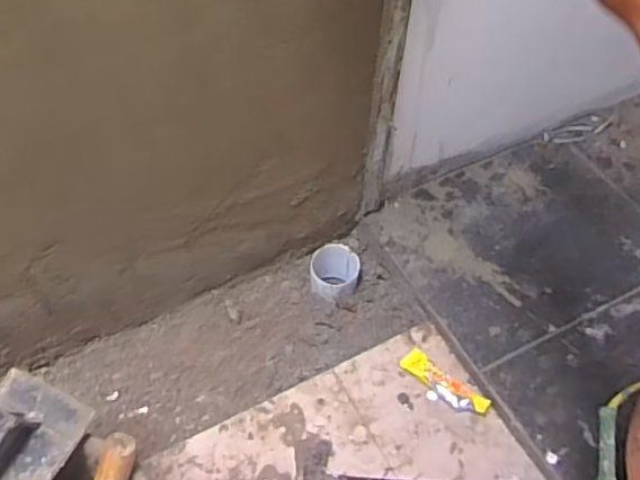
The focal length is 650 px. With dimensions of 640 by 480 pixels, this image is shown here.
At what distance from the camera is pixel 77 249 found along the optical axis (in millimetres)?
785

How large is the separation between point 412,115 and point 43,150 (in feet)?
1.665

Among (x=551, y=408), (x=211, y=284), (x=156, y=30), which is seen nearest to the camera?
(x=156, y=30)

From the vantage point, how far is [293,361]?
97.3 centimetres

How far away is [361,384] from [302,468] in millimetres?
142

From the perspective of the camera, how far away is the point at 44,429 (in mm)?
640

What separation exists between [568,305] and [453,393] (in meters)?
0.217

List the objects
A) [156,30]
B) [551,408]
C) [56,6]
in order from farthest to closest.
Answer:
[551,408]
[156,30]
[56,6]

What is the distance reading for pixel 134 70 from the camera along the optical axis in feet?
2.079

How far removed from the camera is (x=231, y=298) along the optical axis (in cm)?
101.8

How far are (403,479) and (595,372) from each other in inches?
11.93

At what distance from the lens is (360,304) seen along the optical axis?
3.370ft

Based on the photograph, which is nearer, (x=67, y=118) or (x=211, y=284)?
(x=67, y=118)

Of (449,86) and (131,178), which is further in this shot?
(449,86)

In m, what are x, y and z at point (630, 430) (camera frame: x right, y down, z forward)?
(0.301, 0.186, 0.673)

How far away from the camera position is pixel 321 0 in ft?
2.235

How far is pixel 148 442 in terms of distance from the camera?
910 mm

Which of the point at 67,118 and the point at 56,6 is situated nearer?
the point at 56,6

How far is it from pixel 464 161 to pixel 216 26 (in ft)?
1.872

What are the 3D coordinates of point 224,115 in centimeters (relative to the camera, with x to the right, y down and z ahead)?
(-11.0, -14.2, 73.3)

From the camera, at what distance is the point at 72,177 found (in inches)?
27.53

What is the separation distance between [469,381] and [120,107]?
584mm

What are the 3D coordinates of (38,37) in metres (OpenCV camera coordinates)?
(-0.248, -0.179, 0.551)
